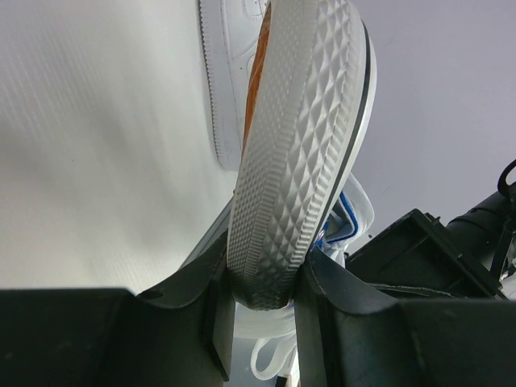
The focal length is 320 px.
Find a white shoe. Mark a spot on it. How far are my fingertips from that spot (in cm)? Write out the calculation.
Where the fingertips would meet: at (264, 234), depth ~ 14.9 cm
White shoe: at (307, 118), depth ~ 7.4 cm
Ahead = object depth - fingertip depth = 7.4 - 14.9 = -7.5 cm
Right of the fingertips ~ 1.0 cm
Down from the fingertips ~ -3.7 cm
Total distance = sqrt(ahead**2 + right**2 + down**2) = sqrt((-7.5)**2 + 1.0**2 + (-3.7)**2) = 8.4 cm
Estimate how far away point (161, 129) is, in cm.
29.1
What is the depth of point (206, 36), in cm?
34.5
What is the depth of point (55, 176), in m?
0.191
